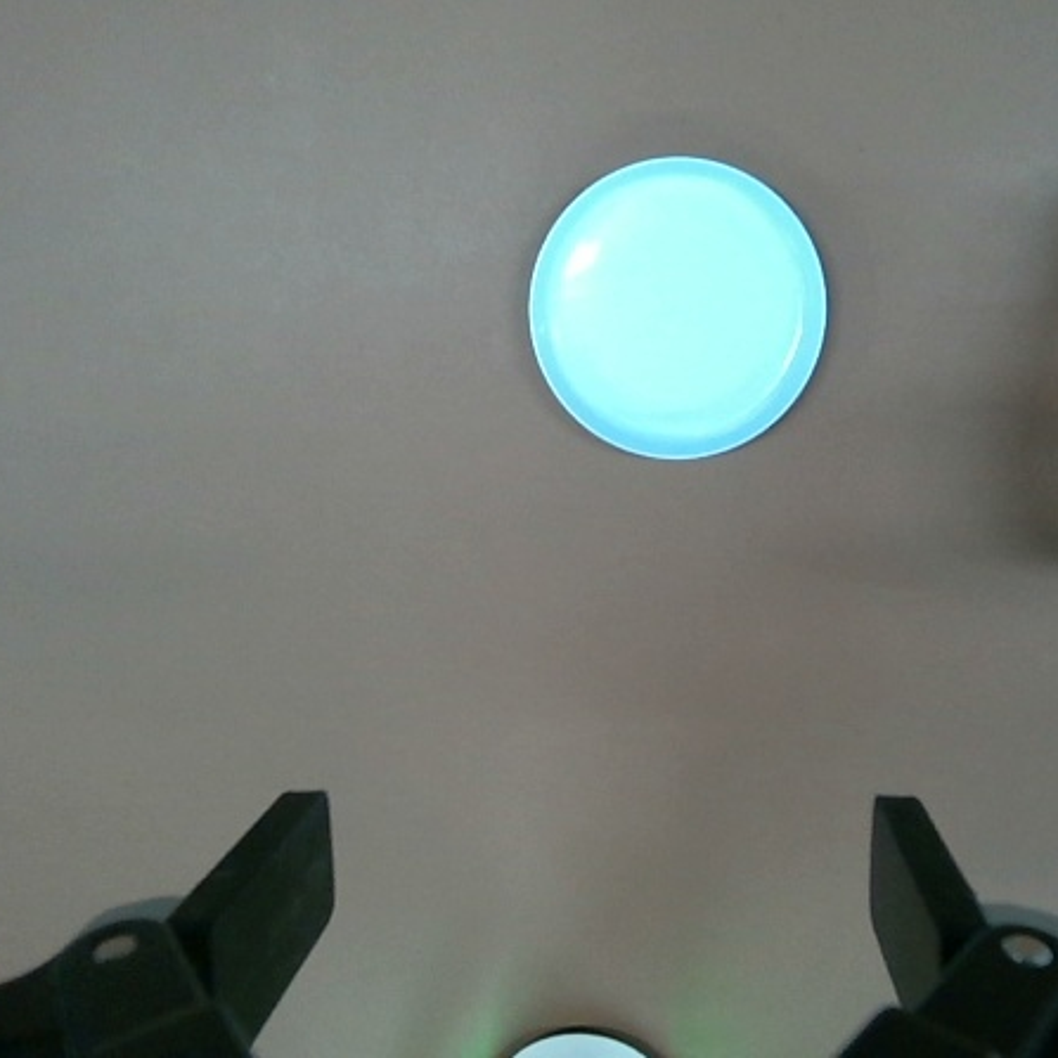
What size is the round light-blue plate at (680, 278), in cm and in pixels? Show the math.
Real span ≈ 18.5 cm
Edges: (678, 157), (678, 457)
Apparent span = 457 - 157 = 300 px
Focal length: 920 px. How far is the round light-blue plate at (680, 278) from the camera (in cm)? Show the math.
Distance = focal length * real span / apparent span = 920 * 18.5 / 300 = 56.7 cm
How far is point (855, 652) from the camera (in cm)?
63.7
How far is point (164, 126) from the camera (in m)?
0.576
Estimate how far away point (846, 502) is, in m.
0.614
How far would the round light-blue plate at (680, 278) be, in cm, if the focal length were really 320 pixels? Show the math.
Distance = focal length * real span / apparent span = 320 * 18.5 / 300 = 19.7 cm
